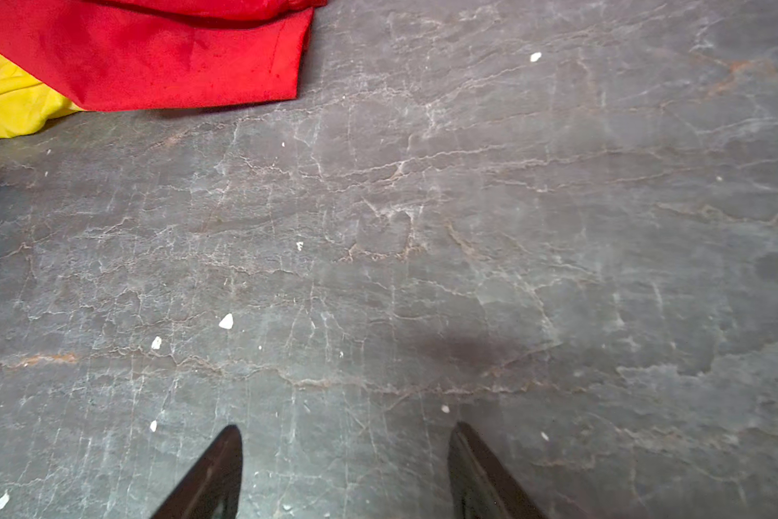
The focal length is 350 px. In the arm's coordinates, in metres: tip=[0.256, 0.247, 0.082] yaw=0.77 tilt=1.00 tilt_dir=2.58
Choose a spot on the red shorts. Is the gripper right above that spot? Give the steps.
Red shorts: pixel (128, 32)
Where the gripper would land: (391, 444)
Error right in the image ~ -0.175 m
Error up in the image ~ 0.270 m
Image right, in the arm's axes = (cos(yaw), sin(yaw)) = (cos(0.77), sin(0.77)) = (0.718, 0.696)
Image up, in the arm's axes = (-sin(yaw), cos(yaw)) = (-0.696, 0.718)
Move = error right * image right + error up * image up = -0.175 * (0.718, 0.696) + 0.270 * (-0.696, 0.718) = (-0.314, 0.072) m
Target = tip + move = (0.256, 0.247) + (-0.314, 0.072) = (-0.058, 0.319) m
Distance to move = sqrt((-0.314)**2 + 0.072**2) = 0.322 m
Lined up (within 0.02 m)? 0.322 >= 0.02, so no
